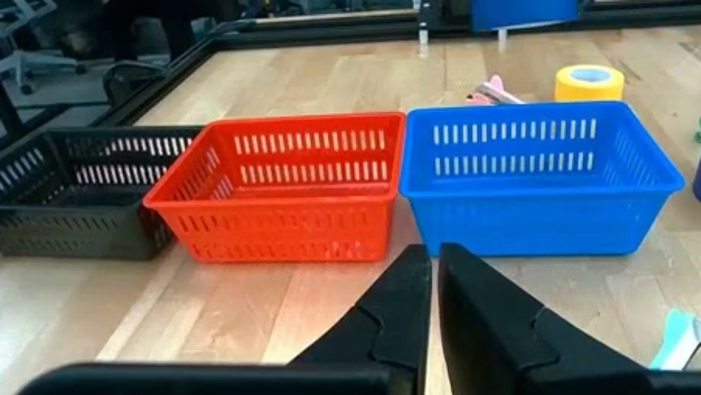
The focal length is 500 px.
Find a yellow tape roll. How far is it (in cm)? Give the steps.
Location: (585, 81)
Edges: (557, 83), (624, 83)
Apparent size = 624 - 557 = 67 px
True size ~ 5.6 cm
Distance from the camera = focal length * true size / apparent size = 500 * 5.6 / 67 = 41.8 cm
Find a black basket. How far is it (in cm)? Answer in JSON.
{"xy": [73, 221], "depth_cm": 31.9}
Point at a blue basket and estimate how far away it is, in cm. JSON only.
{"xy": [568, 174], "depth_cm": 37.9}
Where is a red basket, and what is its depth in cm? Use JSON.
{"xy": [291, 181], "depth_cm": 40.4}
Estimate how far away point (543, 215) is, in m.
0.287
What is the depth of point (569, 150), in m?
0.373
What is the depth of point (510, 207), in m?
0.285
